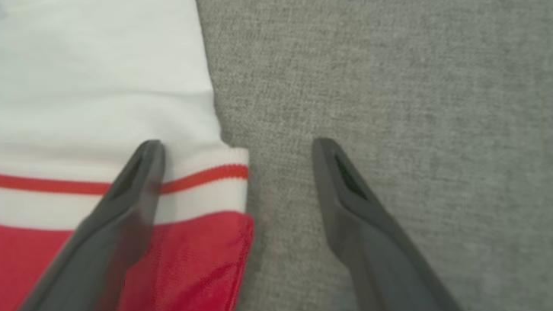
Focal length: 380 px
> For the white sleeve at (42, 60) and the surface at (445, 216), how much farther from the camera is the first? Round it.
2 centimeters
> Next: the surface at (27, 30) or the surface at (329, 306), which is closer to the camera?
the surface at (329, 306)
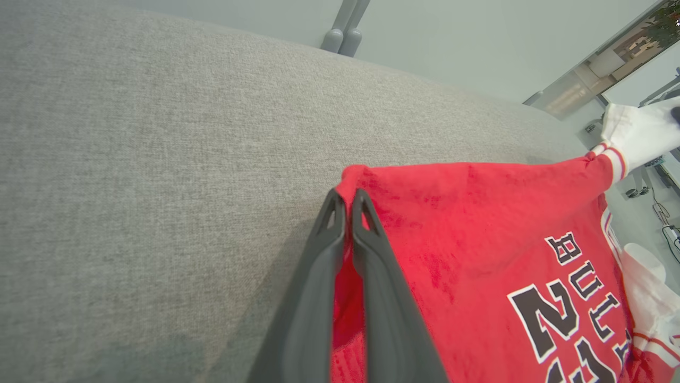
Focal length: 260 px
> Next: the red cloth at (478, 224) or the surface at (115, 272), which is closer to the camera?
the surface at (115, 272)
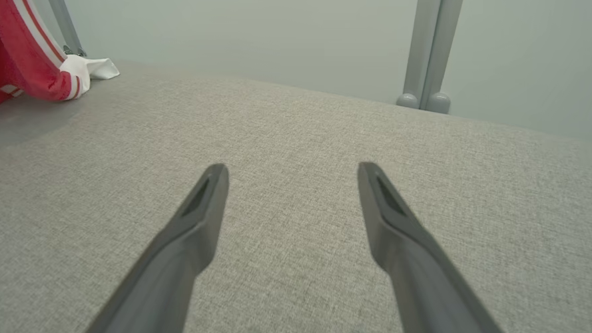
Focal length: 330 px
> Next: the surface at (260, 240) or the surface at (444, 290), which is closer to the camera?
the surface at (444, 290)
